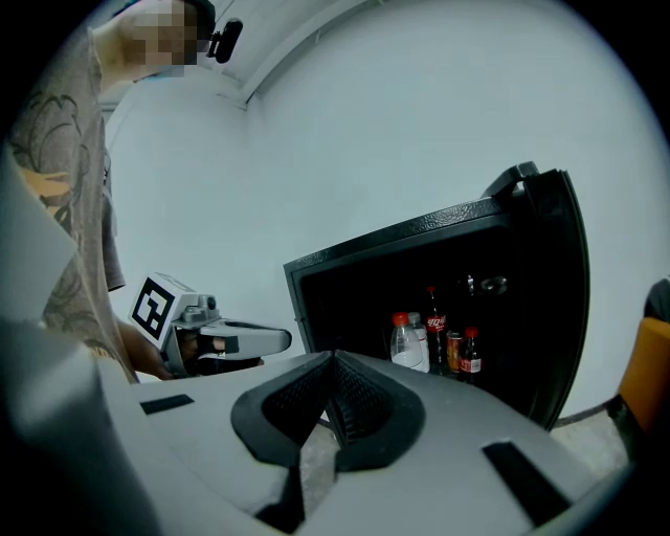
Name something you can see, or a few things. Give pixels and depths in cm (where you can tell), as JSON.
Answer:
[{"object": "clear red-capped bottle", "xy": [405, 341]}, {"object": "cola bottle", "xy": [434, 318], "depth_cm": 39.1}, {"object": "small dark bottle", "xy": [471, 354], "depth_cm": 24.7}]

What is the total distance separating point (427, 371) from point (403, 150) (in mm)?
756

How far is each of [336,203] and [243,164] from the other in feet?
2.69

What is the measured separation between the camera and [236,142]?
87.5 cm

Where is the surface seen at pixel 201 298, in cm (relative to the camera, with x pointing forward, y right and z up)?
(16.5, -17.1, -3.9)

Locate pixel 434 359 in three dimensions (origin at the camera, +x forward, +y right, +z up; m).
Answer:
(0.394, 0.300, -0.275)

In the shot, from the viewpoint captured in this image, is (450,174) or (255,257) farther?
(255,257)

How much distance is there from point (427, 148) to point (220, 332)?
0.75 metres

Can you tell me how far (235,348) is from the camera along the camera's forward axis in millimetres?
129

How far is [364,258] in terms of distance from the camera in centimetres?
21.5

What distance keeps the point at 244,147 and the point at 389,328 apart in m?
1.48

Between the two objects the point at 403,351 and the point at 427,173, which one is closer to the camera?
the point at 403,351

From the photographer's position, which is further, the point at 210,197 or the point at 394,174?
the point at 210,197

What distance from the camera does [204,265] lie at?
2.204 ft

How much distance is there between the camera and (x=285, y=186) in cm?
82.2

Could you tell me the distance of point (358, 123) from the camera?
0.56m

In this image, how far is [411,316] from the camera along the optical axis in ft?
1.27

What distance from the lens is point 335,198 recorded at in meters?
0.67
